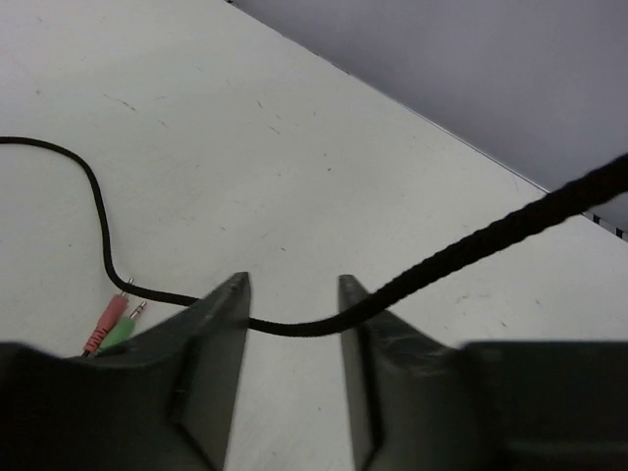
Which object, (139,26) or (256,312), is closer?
(256,312)

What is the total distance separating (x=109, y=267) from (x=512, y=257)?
0.331 metres

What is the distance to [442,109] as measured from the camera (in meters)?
0.526

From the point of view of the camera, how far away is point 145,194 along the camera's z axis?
0.284 metres

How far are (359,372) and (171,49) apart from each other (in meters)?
0.448

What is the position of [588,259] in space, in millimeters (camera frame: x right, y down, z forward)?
(282, 20, 381)

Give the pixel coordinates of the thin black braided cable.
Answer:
(461, 250)

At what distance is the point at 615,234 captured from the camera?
1.522 ft

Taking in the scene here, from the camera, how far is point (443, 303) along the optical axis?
29.3cm

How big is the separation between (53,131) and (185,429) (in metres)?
0.309

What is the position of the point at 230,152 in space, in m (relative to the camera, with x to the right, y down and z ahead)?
(-0.068, -0.076, 0.340)

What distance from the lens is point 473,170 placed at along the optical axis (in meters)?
0.432

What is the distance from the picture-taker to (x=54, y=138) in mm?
295

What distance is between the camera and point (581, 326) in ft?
1.042

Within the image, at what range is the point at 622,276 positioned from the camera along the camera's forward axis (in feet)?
1.241

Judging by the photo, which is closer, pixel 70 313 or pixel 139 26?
pixel 70 313

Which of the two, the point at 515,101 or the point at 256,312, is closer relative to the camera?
the point at 256,312

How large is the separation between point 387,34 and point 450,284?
1.234 feet
